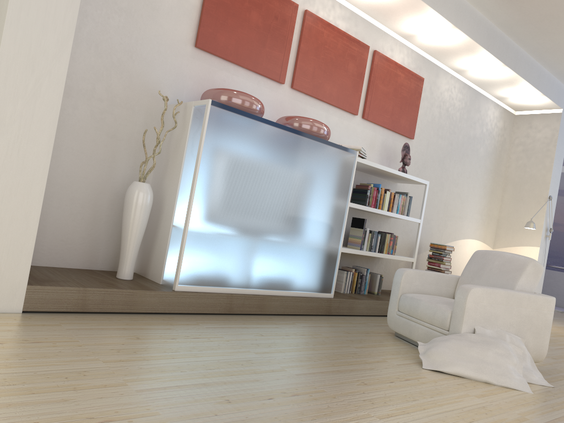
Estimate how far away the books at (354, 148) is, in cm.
517.2
